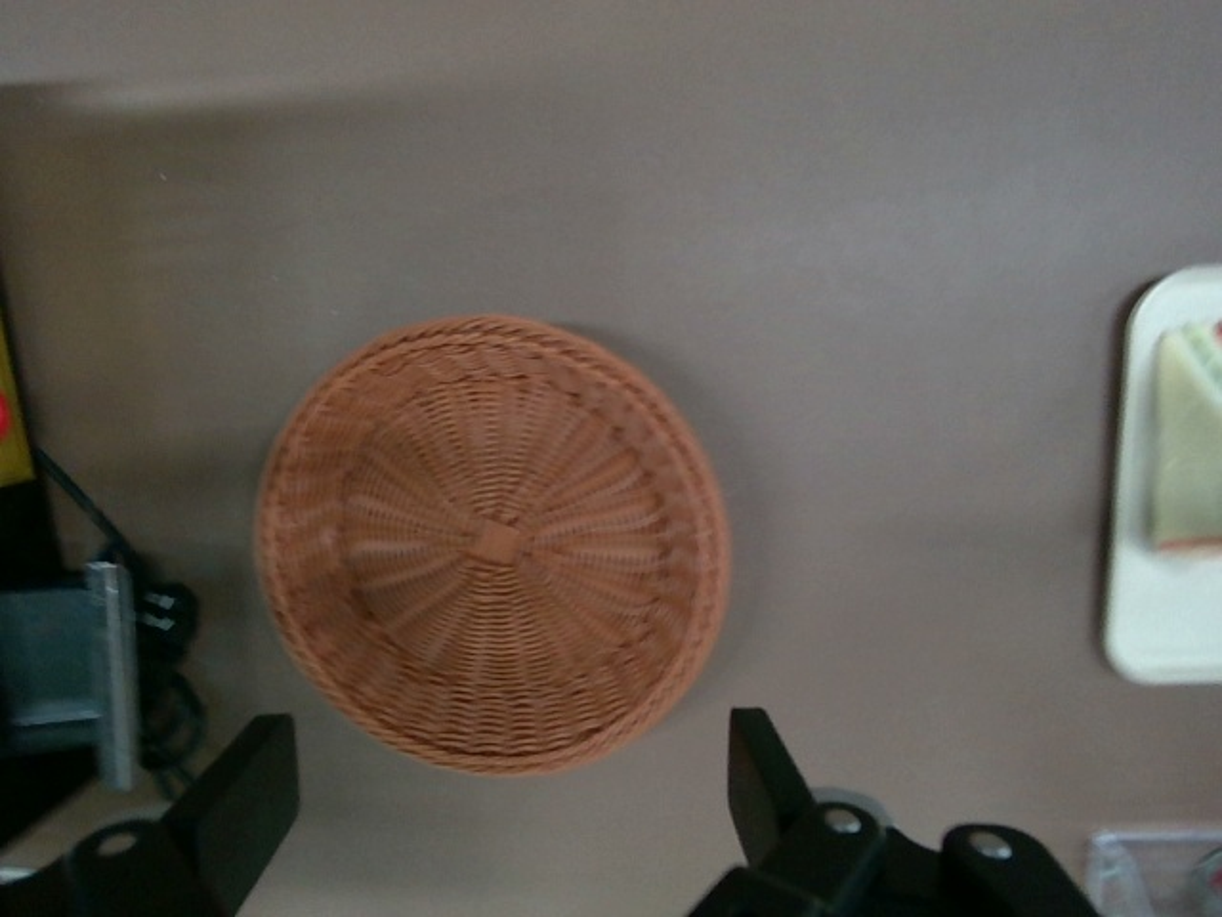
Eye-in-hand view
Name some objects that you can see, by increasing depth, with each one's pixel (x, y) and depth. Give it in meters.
white rectangular tray: [1163, 610], 0.485 m
yellow emergency stop box: [16, 457], 0.487 m
brown wicker basket: [493, 545], 0.491 m

